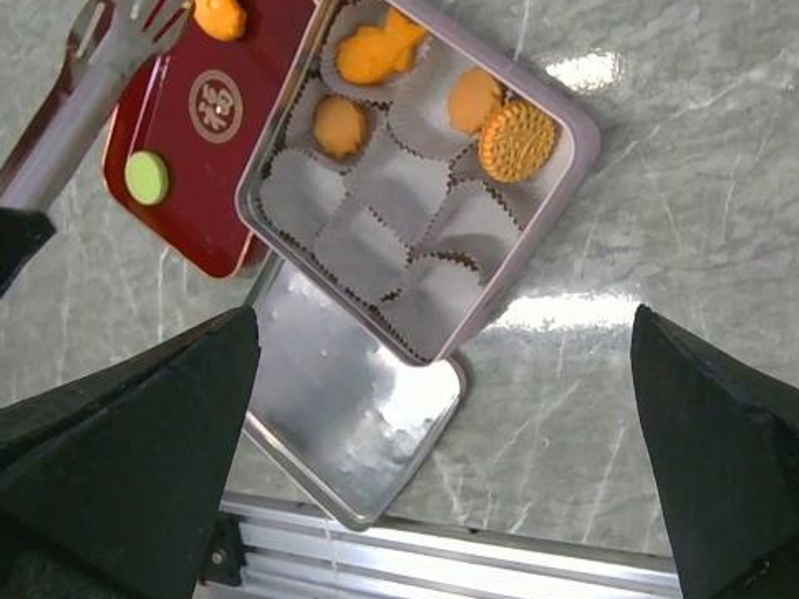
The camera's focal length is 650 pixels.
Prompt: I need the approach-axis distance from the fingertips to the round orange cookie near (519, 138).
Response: 8.0 inches

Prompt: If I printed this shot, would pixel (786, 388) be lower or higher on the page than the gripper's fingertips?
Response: lower

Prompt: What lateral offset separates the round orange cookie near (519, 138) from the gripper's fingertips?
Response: 1.4 inches to the right

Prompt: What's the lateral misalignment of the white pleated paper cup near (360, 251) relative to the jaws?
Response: 2.6 inches to the left

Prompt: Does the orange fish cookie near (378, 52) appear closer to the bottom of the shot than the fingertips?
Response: no

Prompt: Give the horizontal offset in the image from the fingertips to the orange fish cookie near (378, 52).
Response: 2.0 inches to the left

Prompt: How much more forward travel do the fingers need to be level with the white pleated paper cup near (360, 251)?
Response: 7.8 inches

